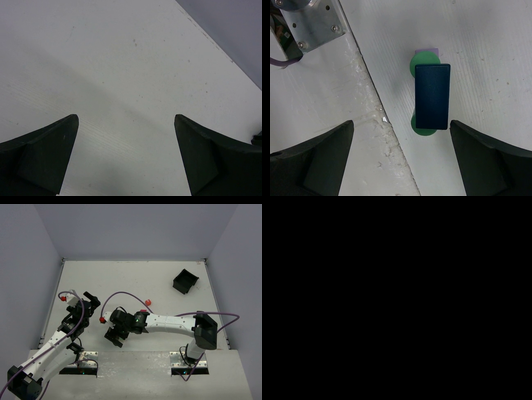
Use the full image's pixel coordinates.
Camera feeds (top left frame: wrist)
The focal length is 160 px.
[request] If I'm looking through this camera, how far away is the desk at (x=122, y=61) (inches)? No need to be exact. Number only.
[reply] 14
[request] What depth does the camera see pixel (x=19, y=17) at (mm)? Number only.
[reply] 276
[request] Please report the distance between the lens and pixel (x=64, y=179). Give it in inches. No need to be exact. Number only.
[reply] 10
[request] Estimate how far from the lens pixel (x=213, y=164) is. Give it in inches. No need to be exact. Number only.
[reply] 3
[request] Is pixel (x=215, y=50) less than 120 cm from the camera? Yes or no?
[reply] yes
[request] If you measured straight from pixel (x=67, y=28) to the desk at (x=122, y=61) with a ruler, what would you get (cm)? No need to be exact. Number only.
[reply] 13
